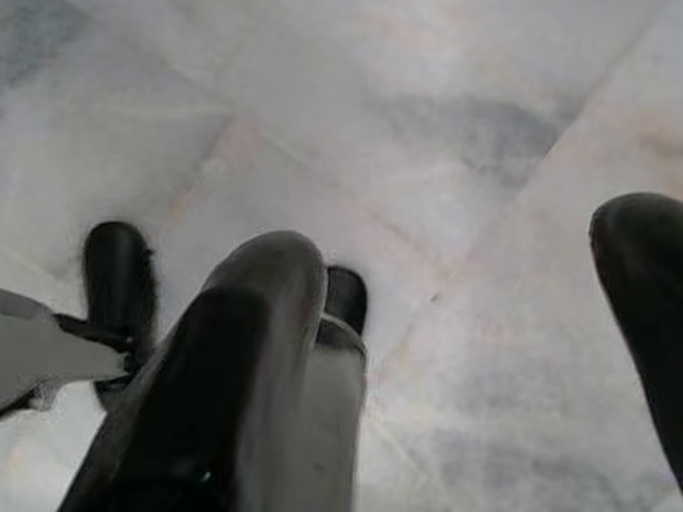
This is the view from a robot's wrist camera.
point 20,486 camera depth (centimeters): 68.8
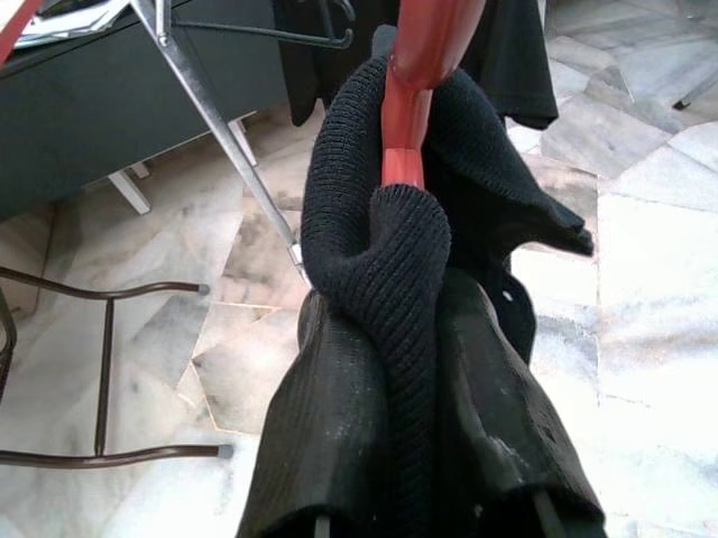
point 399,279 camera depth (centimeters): 6.4
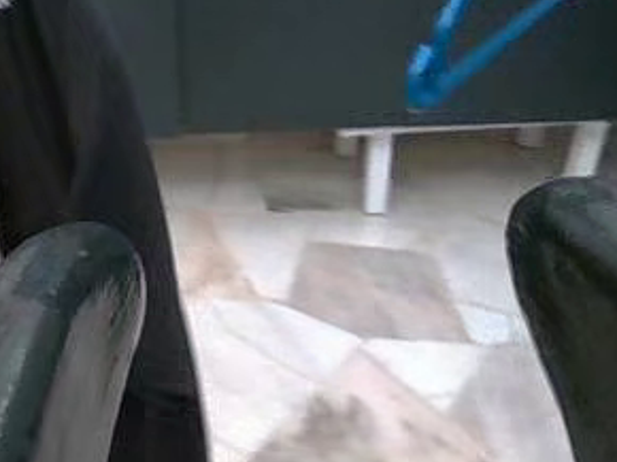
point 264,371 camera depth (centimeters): 126.5
